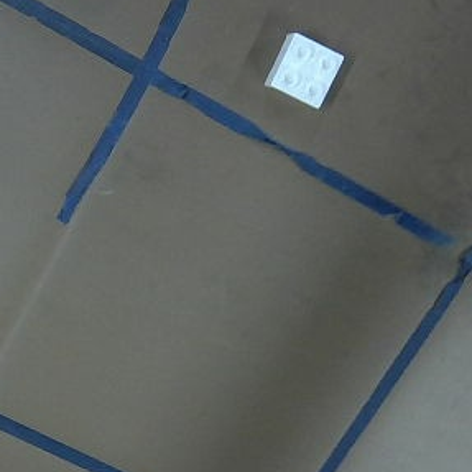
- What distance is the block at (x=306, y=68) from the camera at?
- 434 mm
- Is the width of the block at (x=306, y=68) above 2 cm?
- Yes
